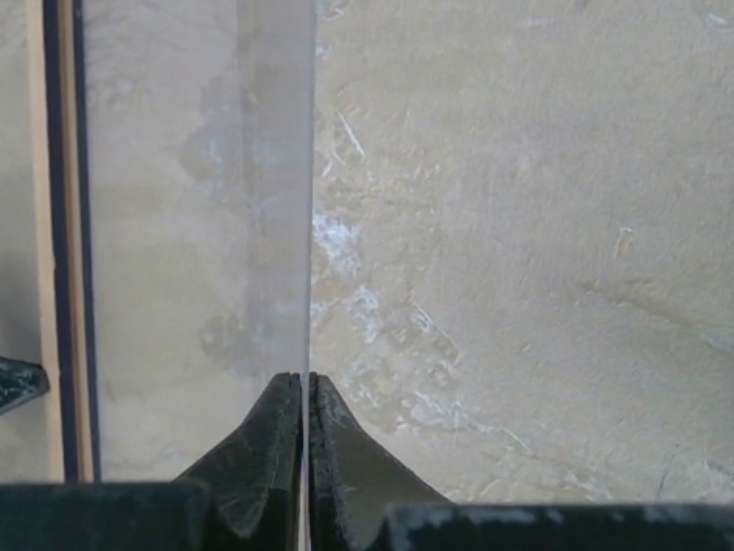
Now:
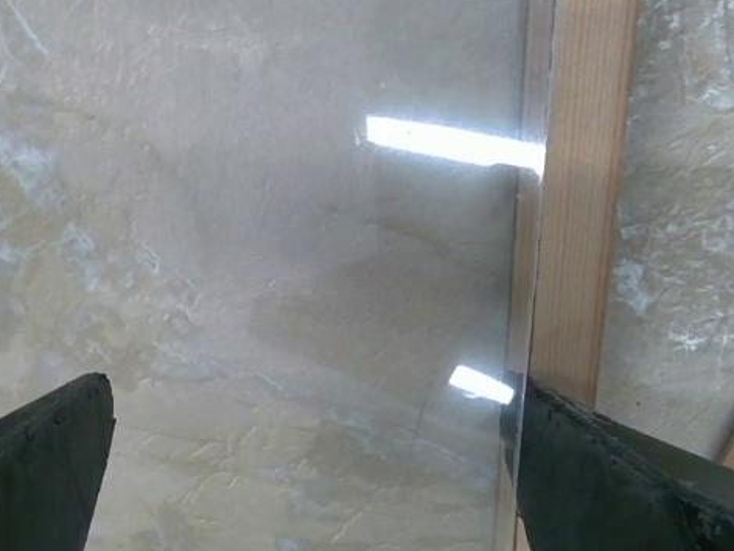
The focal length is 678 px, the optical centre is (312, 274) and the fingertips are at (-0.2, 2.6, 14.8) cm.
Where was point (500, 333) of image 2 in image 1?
out of view
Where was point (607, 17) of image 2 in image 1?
out of view
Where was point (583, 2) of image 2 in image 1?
out of view
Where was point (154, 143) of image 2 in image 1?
[439, 225]
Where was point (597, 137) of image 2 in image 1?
out of view
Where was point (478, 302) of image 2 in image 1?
[724, 382]
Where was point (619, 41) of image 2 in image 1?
out of view
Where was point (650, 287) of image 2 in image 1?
out of view
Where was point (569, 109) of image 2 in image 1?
out of view
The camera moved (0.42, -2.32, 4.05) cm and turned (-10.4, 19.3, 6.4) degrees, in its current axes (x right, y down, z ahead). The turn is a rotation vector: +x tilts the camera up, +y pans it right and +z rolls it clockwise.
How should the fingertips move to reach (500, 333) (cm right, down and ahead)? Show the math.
Match in image 1: out of view, so can't triangulate
Estimated depth ≈ 17.5 cm
Right of the camera = (x − centre x) × depth / focal length = (500 − 312) × 17.5 / 678 = 4.9 cm
Down from the camera = (y − centre y) × depth / focal length = (333 − 274) × 17.5 / 678 = 1.5 cm
Offset = (right, down, depth) − fingertips = (4.9, 1.5, 17.5) − (-0.2, 2.6, 14.8) = (5.1, -1.1, 2.7) cm
Between the fingers? no
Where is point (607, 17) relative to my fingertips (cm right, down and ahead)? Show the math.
Match in image 1: out of view, so can't triangulate
Estimated depth ≈ 13.0 cm
Right of the camera = (x − centre x) × depth / focal length = (607 − 312) × 13.0 / 678 = 5.7 cm
Down from the camera = (y − centre y) × depth / focal length = (17 − 274) × 13.0 / 678 = -4.9 cm
Offset = (right, down, depth) − fingertips = (5.7, -4.9, 13.0) − (-0.2, 2.6, 14.8) = (5.9, -7.5, -1.8) cm
Between the fingers? no
